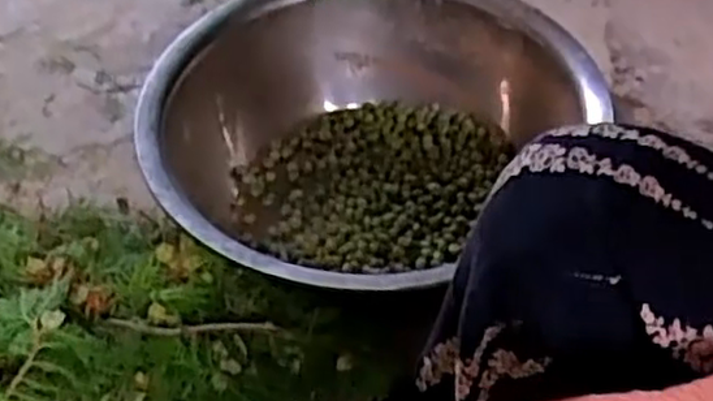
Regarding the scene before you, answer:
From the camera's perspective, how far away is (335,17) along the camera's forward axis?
999 mm

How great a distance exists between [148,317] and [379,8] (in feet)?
1.514

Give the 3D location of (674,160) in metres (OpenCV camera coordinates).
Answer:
(0.134, -0.017, 0.361)

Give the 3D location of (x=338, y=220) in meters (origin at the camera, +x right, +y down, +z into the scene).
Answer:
(-0.018, 0.021, 0.915)

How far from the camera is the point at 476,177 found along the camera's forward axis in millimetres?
942

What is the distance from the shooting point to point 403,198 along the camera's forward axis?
0.927 metres

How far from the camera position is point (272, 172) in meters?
0.973

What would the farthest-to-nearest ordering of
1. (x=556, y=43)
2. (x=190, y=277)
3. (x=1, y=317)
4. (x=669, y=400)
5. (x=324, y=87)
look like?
1. (x=324, y=87)
2. (x=556, y=43)
3. (x=190, y=277)
4. (x=1, y=317)
5. (x=669, y=400)

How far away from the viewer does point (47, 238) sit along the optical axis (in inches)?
32.10

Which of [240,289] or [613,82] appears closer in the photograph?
[240,289]

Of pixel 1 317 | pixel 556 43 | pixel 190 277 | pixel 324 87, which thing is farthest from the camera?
pixel 324 87

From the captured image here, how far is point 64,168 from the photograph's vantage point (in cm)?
102.3

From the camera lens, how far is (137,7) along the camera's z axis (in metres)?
1.192

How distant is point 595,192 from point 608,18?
33.32 inches

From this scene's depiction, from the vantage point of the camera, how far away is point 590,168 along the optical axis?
365mm

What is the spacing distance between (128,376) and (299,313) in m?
0.160

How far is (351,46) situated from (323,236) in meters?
0.245

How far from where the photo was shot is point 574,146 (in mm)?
373

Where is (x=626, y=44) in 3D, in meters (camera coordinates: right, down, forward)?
(0.341, -0.197, 1.093)

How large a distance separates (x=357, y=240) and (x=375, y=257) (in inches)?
1.15

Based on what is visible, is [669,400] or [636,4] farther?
[636,4]

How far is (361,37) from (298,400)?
44.6 cm

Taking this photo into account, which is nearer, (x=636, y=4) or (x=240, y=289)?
(x=240, y=289)
